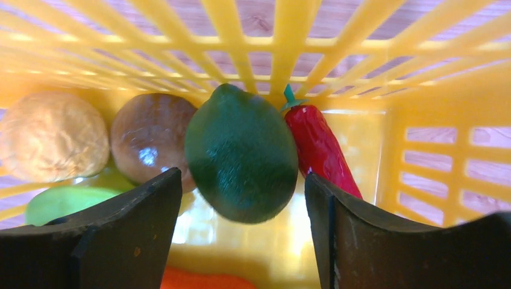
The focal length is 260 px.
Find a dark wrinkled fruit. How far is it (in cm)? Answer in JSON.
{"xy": [240, 149], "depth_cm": 12.3}
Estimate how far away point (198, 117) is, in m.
0.136
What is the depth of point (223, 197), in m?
0.129
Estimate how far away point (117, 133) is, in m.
0.164
